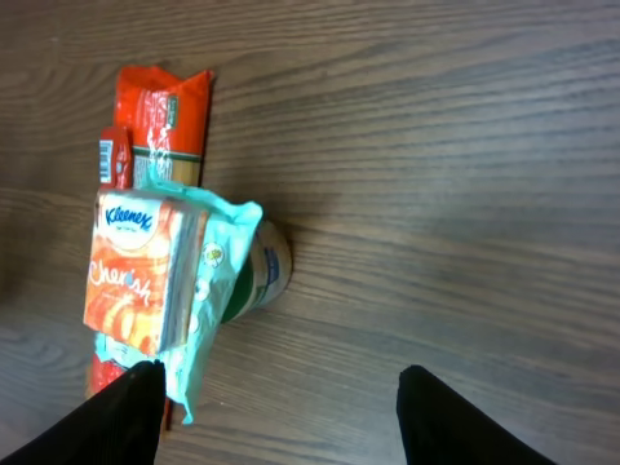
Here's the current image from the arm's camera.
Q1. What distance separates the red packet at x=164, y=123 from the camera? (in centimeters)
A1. 30.3 cm

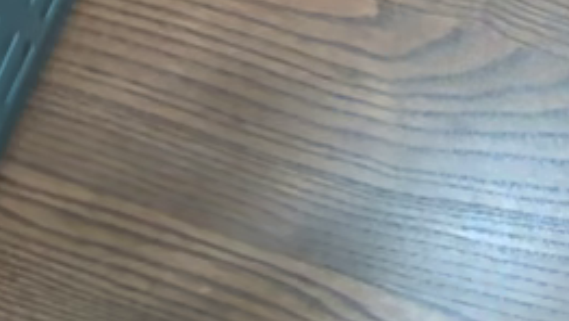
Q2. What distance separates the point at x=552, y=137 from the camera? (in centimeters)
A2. 31.1 cm

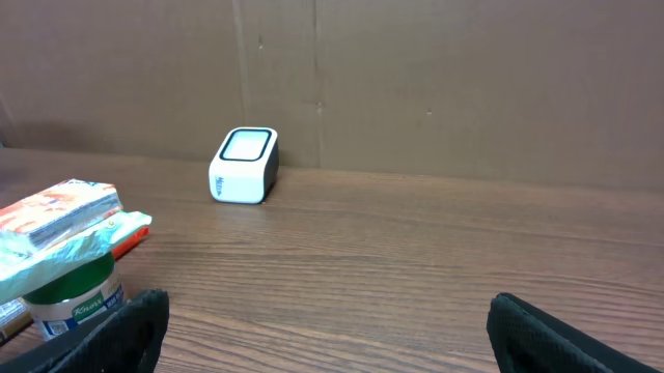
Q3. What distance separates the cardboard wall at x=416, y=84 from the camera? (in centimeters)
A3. 55.3 cm

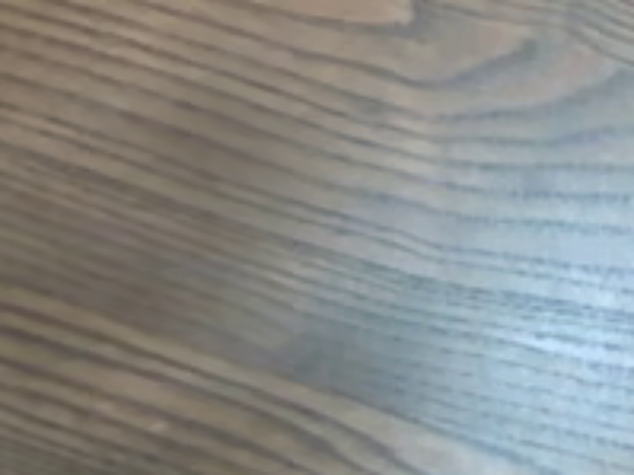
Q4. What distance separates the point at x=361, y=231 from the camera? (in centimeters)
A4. 31.1 cm

